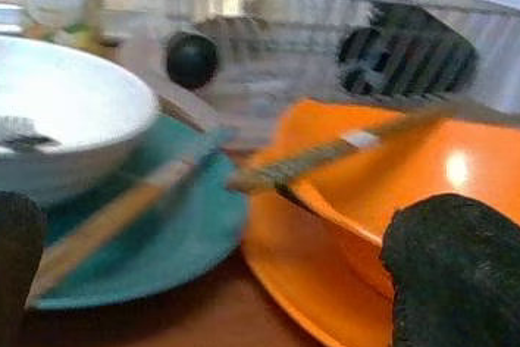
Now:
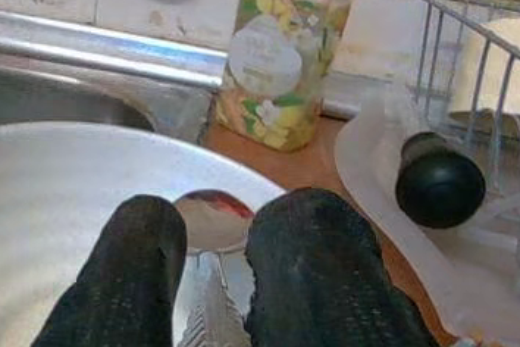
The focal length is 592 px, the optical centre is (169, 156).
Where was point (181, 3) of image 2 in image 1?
out of view
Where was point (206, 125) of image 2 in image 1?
hidden
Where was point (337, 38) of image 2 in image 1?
out of view
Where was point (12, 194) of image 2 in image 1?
out of view
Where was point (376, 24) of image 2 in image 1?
out of view
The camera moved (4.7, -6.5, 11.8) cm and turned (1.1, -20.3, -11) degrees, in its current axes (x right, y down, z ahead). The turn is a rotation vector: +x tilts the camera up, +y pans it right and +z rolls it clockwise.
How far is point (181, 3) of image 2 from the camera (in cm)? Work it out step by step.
Match in image 1: out of view, so can't triangulate
Estimated depth ≈ 56.6 cm
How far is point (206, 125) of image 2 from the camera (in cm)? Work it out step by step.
Match in image 1: hidden, so can't triangulate
Estimated depth ≈ 47.6 cm
